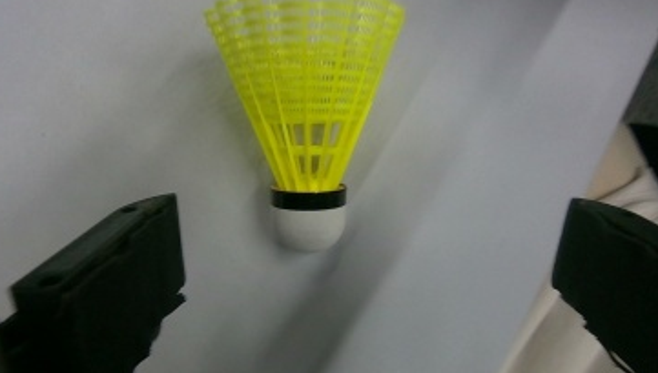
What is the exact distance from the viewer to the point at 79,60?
0.477 ft

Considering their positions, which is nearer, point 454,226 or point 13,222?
point 13,222

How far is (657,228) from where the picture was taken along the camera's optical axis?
0.07m

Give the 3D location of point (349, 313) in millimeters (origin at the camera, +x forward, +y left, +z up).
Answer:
(152, -8, -50)

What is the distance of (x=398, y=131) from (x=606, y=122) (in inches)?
4.12

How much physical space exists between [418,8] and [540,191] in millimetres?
98

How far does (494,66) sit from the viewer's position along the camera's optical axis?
17.9 centimetres

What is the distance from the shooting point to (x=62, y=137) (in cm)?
14.1

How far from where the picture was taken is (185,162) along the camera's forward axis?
14.8cm

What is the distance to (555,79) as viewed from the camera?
0.18 m

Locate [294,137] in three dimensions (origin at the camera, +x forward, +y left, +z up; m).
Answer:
(0.125, 0.011, 0.015)

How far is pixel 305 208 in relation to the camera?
0.13 m

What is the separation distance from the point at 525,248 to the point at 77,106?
0.614 feet

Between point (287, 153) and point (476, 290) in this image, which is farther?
point (476, 290)

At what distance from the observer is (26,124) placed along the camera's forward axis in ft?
0.46

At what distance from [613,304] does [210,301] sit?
12.1 cm

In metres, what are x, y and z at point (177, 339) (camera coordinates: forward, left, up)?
(0.139, 0.054, -0.055)

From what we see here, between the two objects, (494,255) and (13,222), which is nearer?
(13,222)

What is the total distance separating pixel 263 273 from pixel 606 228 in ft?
0.36

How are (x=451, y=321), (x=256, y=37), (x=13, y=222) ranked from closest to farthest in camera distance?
(x=256, y=37) → (x=13, y=222) → (x=451, y=321)

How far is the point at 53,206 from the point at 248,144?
0.07 meters

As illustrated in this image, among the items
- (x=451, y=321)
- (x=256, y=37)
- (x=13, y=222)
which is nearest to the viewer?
(x=256, y=37)

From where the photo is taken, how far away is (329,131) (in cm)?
12.3
